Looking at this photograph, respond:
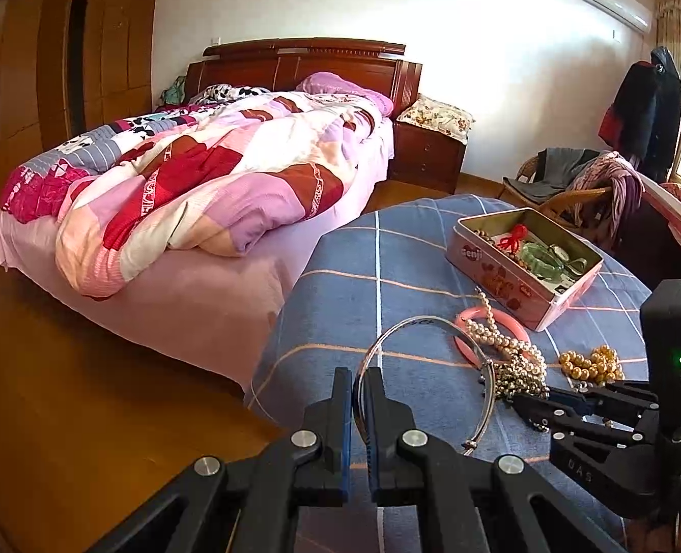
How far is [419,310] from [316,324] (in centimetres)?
9.6

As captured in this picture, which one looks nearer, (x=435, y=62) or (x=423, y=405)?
(x=423, y=405)

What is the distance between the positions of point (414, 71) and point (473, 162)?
921mm

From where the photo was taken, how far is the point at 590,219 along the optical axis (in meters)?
1.06

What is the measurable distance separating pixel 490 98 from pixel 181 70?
2.95 meters

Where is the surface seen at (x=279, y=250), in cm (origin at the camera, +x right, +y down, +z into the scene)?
(-11.9, -5.1, 59.8)

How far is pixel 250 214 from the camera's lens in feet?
1.82

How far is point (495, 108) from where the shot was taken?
6.742 feet

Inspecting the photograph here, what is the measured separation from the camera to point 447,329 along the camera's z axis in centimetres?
26.2

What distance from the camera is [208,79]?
224.7 cm

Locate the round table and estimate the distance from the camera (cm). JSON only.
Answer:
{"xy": [351, 271], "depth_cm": 30.6}

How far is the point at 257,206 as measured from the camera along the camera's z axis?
55.9 cm

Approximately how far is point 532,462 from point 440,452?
0.17 m

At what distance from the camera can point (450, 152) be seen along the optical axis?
80.14 inches

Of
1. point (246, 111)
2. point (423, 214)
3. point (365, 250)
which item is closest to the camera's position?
point (365, 250)

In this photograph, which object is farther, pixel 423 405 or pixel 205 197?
pixel 205 197

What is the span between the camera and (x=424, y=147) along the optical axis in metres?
2.07

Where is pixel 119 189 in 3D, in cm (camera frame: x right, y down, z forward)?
(-58.4, -23.9, 65.5)

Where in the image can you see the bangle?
(432,378)
